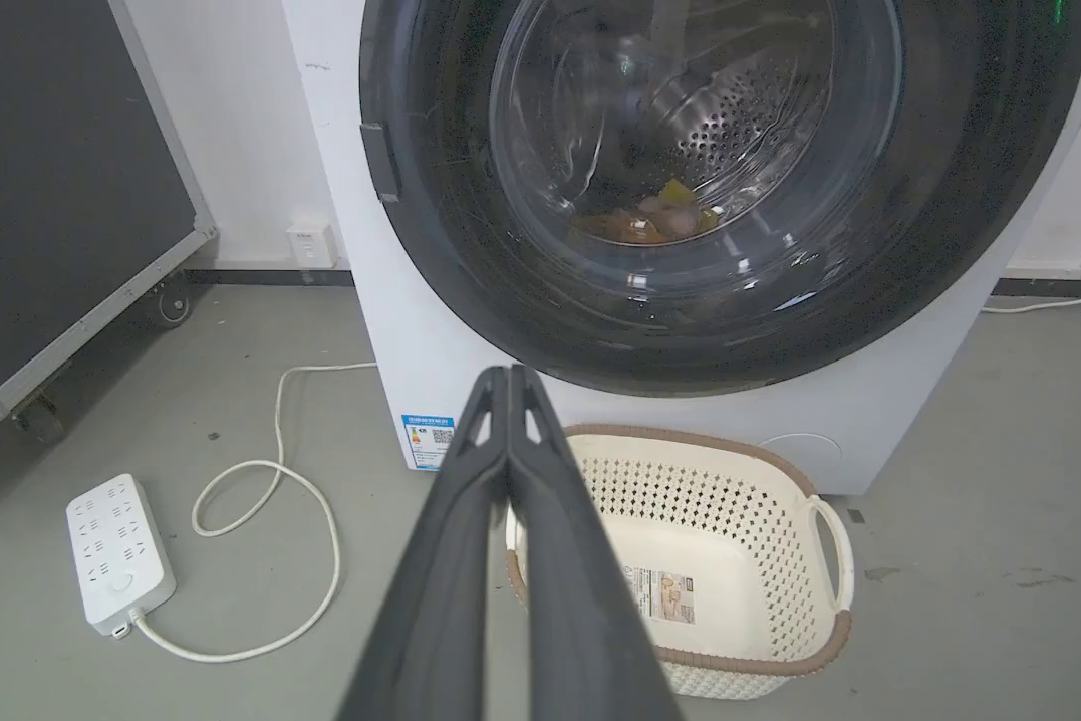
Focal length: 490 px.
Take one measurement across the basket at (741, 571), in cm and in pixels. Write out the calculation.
Real size ≈ 25.4 cm
Edge pixels: (685, 433), (786, 680)
Size in the image = √((786 - 685)² + (680 - 433)²) = 267 px
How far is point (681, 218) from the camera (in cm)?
46.2
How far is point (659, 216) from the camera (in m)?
0.46
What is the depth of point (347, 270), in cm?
115.7
